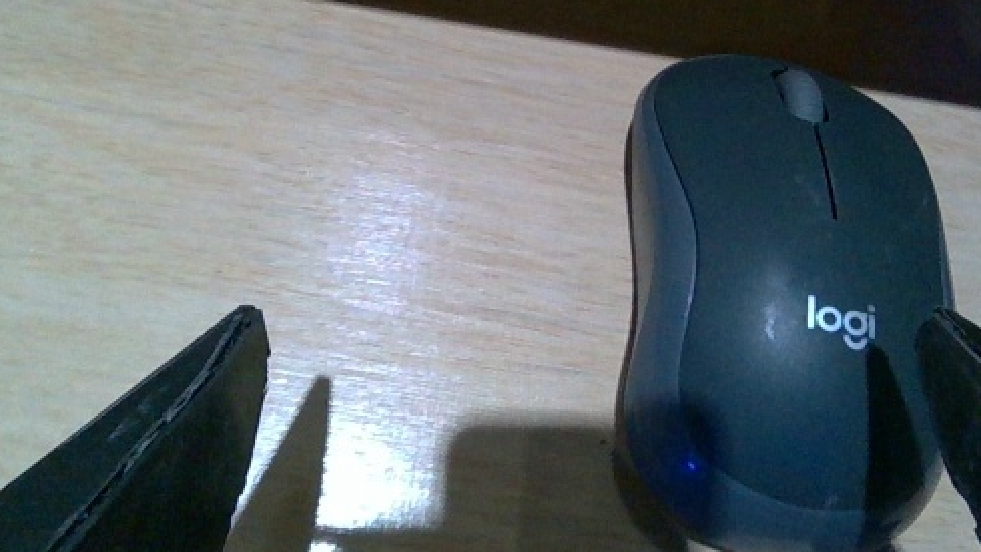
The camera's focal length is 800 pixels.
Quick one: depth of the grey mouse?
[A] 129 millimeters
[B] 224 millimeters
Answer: A
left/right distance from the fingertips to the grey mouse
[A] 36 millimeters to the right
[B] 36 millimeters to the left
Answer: A
